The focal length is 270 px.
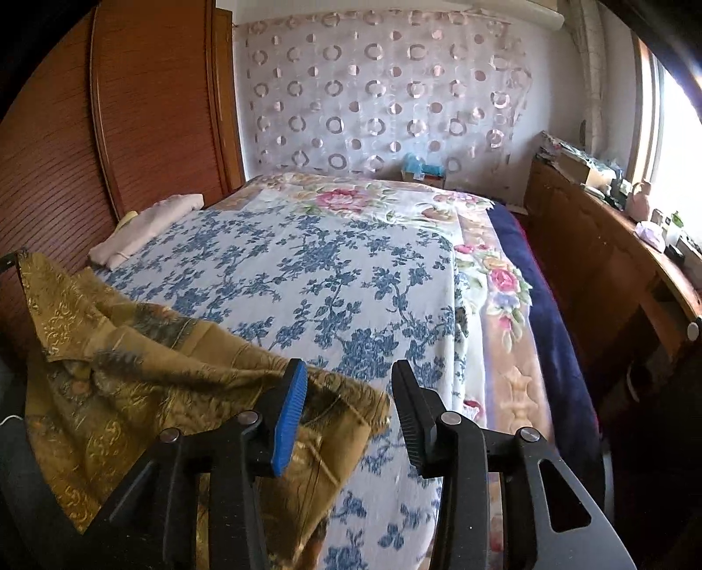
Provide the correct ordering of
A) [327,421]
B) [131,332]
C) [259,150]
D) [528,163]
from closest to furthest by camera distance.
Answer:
[327,421] < [131,332] < [528,163] < [259,150]

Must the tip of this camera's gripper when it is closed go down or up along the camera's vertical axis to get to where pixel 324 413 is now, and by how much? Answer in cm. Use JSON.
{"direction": "down", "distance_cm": 4.9}

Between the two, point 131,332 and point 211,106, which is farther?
point 211,106

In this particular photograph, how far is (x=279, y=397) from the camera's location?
0.087 metres

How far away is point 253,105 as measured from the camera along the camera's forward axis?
1719 millimetres

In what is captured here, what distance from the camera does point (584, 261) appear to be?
1.032 metres

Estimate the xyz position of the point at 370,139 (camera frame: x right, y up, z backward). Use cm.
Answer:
(13.8, 120.1, -179.0)

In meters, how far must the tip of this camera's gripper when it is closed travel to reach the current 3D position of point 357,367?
0.137

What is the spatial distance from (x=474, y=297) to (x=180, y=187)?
4.034 ft

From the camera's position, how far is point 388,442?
0.205 m

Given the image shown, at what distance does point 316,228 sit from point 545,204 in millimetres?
1752

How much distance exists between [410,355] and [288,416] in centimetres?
20.6

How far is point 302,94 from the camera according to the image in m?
1.614

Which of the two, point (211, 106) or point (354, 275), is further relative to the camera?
point (211, 106)

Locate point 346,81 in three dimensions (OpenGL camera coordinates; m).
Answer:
(-0.033, 1.567, -1.500)

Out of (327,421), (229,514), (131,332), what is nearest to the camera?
(229,514)

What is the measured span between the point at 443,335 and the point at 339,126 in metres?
2.000

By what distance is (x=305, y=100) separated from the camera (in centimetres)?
164.4

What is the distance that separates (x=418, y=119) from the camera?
1.617 meters

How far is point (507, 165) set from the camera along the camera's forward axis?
1.639m

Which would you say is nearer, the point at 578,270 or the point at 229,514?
the point at 229,514

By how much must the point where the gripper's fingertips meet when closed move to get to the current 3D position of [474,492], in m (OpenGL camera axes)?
(0.027, -0.007, 0.082)

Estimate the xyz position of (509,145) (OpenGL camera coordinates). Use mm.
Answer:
(1162, 1147, -1535)

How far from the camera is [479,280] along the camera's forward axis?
30.33 inches

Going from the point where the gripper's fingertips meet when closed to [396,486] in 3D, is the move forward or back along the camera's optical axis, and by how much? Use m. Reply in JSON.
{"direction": "forward", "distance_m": 0.050}

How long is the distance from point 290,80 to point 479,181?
1638 millimetres

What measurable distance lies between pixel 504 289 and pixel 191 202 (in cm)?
91.1
